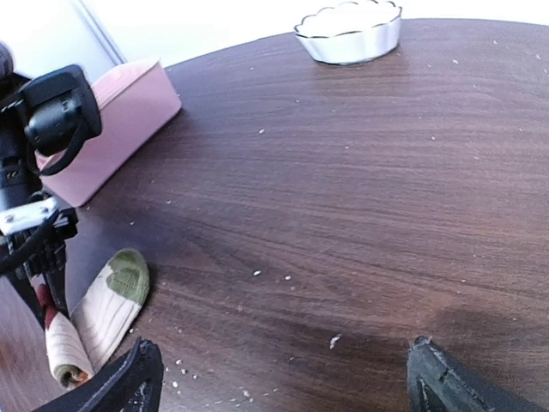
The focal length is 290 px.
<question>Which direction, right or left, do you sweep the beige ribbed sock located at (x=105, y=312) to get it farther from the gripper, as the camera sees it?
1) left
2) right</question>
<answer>1</answer>
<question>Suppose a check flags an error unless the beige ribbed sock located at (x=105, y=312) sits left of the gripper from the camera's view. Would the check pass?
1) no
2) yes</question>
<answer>2</answer>
